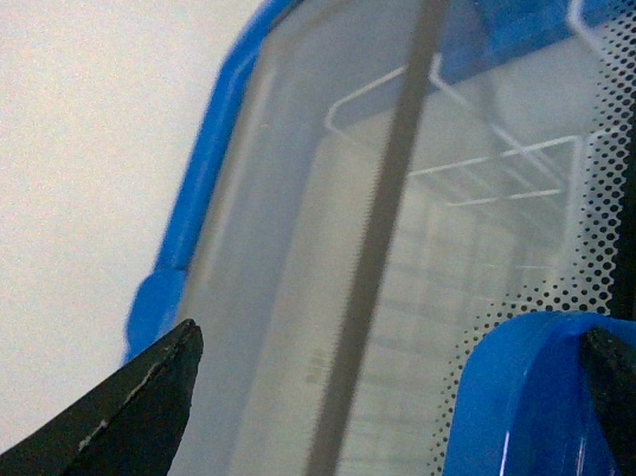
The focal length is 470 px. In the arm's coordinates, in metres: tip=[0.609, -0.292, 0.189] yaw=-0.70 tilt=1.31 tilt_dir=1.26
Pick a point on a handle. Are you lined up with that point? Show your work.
Handle: at (535, 424)
Spot straight below the gripper: (503, 374)
Offset right in the image ~ 0.019 m
Offset up in the image ~ -0.018 m
Image right, in the arm's axes = (cos(yaw), sin(yaw)) = (cos(-0.70), sin(-0.70)) = (0.765, -0.644)
Image up, in the arm's axes = (-sin(yaw), cos(yaw)) = (0.644, 0.765)
Move = offset right * image right + offset up * image up = 0.019 * (0.765, -0.644) + (-0.018) * (0.644, 0.765) = (0.003, -0.026) m
New position = tip + move = (0.609, -0.292) + (0.003, -0.026) = (0.612, -0.318) m
Distance to move = sqrt(0.003**2 + (-0.026)**2) = 0.026 m
Lined up (within 0.02 m)? 0.026 >= 0.02, so no
